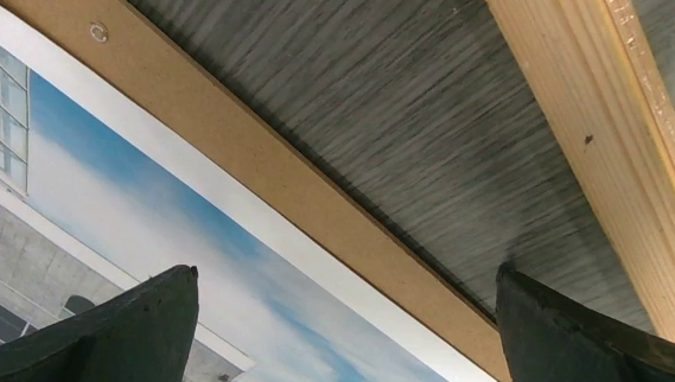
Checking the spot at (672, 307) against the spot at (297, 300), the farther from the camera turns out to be the spot at (297, 300).
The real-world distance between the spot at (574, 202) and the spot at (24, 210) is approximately 18.7 cm.
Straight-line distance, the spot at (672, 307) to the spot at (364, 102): 9.8 cm.
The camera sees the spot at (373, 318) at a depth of 16.9 cm.
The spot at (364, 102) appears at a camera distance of 12.9 cm.
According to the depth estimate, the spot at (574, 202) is 12.6 cm from the camera.
